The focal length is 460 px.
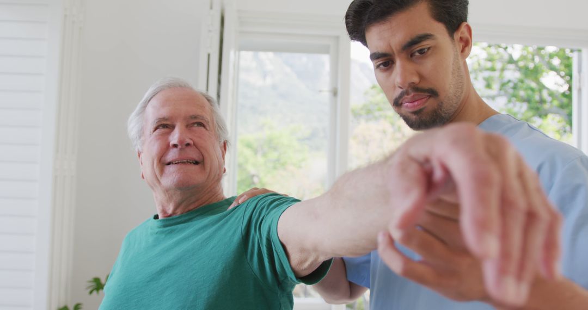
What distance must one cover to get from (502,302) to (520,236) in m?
0.05

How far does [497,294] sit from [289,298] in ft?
2.60

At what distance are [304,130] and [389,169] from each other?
7.79 feet

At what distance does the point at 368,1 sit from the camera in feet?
3.77

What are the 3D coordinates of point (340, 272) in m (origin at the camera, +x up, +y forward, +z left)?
(-0.31, 1.21, -0.12)

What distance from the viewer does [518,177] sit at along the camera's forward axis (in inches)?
13.1

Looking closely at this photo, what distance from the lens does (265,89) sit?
287 cm

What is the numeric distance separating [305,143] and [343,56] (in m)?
0.58

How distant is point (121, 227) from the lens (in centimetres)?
263

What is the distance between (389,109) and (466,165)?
3.25 meters

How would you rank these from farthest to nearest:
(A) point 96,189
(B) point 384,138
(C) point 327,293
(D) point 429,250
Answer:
(B) point 384,138 → (A) point 96,189 → (C) point 327,293 → (D) point 429,250

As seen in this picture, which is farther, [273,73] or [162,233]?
[273,73]

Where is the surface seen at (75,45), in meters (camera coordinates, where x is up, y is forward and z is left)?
(0.56, 2.34, 1.12)

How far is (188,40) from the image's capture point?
2.69 meters

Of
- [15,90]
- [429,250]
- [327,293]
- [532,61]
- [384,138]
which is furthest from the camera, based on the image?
[532,61]

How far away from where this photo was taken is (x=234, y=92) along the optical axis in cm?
252

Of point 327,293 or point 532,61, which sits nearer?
point 327,293

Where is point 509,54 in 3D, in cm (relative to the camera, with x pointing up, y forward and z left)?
(110, 500, -236)

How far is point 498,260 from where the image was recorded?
31 cm

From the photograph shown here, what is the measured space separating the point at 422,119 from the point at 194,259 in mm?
646

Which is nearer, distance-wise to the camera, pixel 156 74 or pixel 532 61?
pixel 156 74

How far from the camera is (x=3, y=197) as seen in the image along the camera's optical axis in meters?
2.13

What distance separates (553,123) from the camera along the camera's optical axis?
499cm
